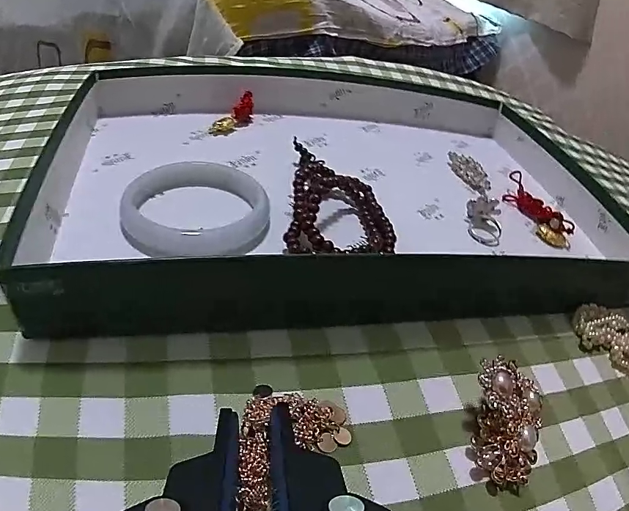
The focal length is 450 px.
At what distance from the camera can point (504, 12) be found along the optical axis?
147.8 centimetres

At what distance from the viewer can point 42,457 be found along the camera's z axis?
10.5cm

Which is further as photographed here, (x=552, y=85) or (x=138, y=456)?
(x=552, y=85)

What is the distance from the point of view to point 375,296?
162mm

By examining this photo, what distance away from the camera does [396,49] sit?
3.084 feet

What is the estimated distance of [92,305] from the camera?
132 mm

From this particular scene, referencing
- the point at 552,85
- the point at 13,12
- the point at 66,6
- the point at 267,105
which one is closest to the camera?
the point at 267,105

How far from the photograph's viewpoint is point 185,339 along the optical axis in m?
0.15

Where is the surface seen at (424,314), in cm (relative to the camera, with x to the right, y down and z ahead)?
(4.5, 2.3, 17.7)

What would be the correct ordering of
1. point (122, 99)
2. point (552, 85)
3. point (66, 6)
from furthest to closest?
point (552, 85)
point (66, 6)
point (122, 99)

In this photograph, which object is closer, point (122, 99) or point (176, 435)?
point (176, 435)

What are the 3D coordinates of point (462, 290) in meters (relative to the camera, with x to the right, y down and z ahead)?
(0.059, 0.013, 0.171)

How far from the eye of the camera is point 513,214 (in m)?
0.27

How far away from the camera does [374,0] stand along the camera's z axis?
39.11 inches

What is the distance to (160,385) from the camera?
0.13 metres

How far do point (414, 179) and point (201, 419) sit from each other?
0.20 m

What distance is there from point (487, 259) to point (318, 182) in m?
0.10

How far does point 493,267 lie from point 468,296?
17 mm

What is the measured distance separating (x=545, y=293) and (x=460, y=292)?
53 millimetres

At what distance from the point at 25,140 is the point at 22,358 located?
19.1cm

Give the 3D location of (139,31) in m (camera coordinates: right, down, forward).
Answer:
(-0.239, -0.332, 0.559)

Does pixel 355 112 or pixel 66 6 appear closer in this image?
pixel 355 112

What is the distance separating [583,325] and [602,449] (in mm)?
66
